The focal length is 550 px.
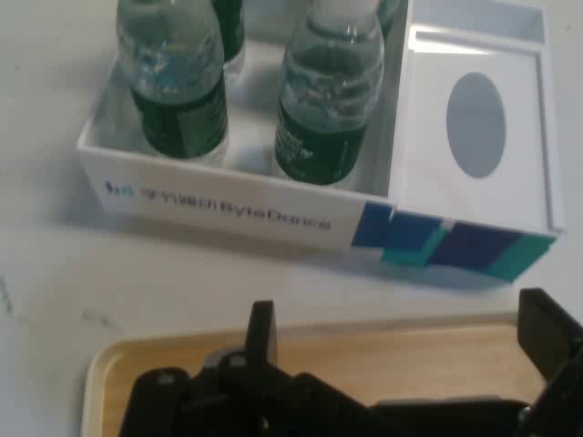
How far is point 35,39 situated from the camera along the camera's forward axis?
1.518 feet

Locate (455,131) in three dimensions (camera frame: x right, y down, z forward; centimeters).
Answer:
(10.8, -5.7, 36.4)

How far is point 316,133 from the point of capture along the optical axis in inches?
12.80

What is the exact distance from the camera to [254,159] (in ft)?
1.386

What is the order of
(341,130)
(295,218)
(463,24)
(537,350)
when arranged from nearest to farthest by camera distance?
(537,350)
(341,130)
(295,218)
(463,24)

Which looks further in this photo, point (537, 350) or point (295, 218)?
point (295, 218)

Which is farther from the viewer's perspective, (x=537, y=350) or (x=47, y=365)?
(x=47, y=365)

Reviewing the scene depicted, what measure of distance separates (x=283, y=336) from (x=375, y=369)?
6.3 cm

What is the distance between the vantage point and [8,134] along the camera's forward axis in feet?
1.370

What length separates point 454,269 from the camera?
1.298ft

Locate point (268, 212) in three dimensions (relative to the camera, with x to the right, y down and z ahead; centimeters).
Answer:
(-1.6, -0.3, 35.9)

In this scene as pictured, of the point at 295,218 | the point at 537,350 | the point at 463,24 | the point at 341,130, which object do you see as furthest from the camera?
the point at 463,24

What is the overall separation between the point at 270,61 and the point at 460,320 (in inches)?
10.26

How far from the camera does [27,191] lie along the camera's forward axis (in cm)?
39.7

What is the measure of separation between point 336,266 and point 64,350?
0.186 metres

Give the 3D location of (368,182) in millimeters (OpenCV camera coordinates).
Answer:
(58, -27, 418)

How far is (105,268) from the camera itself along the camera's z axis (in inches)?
14.75

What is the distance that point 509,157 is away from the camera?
35.8cm

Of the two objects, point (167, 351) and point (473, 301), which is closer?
point (167, 351)

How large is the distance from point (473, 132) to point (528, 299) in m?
0.226

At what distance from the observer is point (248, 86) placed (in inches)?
17.92

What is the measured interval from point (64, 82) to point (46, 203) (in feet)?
0.365

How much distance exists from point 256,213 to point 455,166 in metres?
0.131
